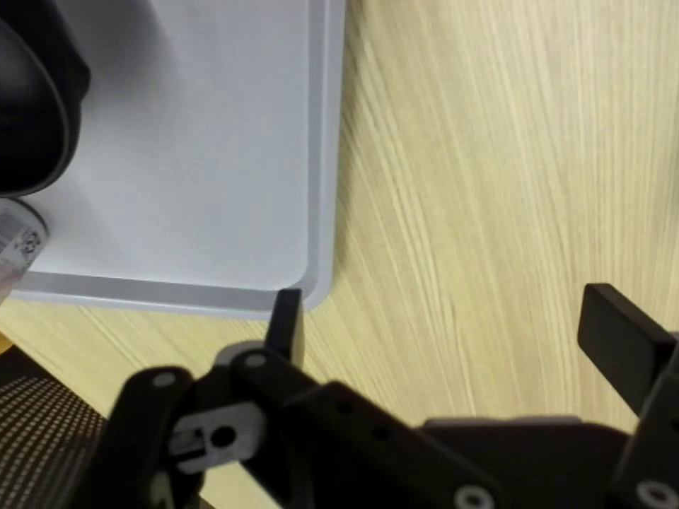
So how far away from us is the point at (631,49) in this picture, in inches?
10.7 in
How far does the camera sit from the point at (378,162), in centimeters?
33.0 cm
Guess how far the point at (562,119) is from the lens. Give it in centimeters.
30.1 cm
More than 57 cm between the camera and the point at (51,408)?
yes
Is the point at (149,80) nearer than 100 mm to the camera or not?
no
